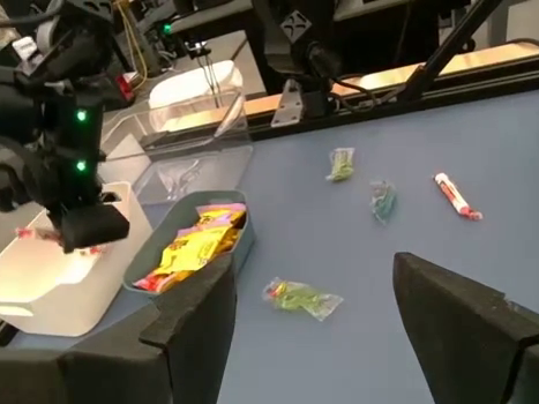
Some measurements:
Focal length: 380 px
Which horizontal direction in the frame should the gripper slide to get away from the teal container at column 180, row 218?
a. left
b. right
b.
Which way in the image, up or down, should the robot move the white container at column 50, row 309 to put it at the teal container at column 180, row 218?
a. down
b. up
b.
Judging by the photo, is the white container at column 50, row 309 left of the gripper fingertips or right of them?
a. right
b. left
b.
